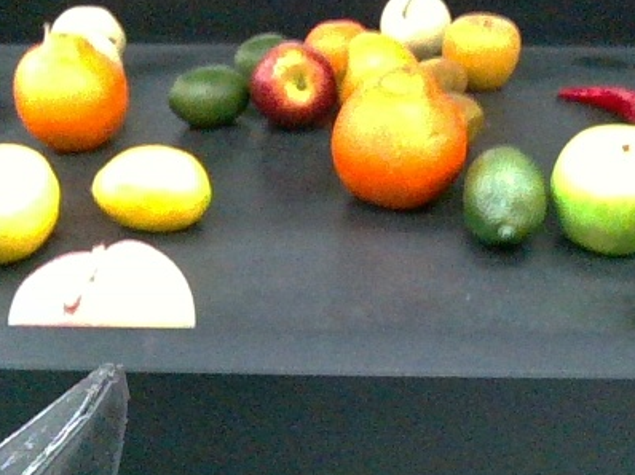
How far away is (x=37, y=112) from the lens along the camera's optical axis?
0.548 metres

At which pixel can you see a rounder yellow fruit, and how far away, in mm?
(2,200), 394 mm

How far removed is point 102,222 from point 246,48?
28.3 centimetres

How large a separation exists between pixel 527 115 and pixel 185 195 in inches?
15.18

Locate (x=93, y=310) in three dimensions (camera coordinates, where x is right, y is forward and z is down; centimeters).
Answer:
(-10.6, 30.1, 3.4)

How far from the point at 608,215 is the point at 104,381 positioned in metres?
0.376

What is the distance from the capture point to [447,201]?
482 mm

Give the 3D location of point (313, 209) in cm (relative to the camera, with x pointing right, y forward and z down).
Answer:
(-0.3, 48.1, -2.1)

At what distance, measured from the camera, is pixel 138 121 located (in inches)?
25.25

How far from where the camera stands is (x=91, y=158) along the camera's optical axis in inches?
22.34

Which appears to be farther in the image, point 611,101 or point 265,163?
point 611,101

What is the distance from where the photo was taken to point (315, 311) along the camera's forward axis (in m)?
0.376

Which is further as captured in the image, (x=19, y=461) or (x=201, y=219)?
(x=201, y=219)

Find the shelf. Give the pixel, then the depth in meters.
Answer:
(345, 281), 0.402 meters

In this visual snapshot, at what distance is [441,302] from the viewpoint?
38.0 cm

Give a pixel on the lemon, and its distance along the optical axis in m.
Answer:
[149, 187], 0.430 m

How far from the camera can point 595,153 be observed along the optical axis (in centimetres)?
41.3

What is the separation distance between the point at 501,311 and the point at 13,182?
0.312m

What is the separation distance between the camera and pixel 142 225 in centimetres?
44.2

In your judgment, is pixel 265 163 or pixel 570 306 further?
pixel 265 163
